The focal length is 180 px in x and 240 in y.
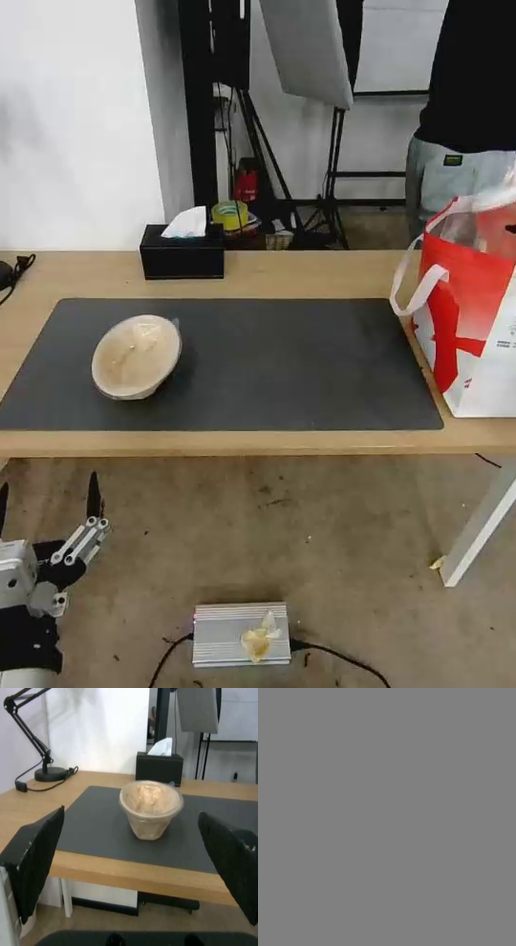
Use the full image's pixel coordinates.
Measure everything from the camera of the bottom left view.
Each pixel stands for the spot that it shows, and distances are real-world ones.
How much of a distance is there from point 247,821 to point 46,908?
125.1cm

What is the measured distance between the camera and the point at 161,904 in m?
1.315

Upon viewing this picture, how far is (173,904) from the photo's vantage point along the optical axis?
1.291 meters

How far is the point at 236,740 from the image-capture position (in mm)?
2761

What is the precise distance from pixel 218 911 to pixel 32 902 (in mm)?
1482

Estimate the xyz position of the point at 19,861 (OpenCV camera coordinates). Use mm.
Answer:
(-48, 15, 73)

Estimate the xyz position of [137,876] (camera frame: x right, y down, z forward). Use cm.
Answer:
(1.5, 8.0, 31.6)

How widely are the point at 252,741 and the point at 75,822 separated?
3.211 m

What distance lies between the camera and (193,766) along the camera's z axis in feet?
10.173

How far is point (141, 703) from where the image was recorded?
32.55 inches

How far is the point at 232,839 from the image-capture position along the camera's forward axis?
95 millimetres

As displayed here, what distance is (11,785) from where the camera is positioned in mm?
981

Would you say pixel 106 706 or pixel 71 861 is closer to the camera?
pixel 71 861

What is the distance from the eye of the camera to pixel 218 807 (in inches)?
23.58

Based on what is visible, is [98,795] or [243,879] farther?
[98,795]

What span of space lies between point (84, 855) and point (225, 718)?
3.085 meters

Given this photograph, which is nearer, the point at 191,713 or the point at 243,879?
the point at 243,879
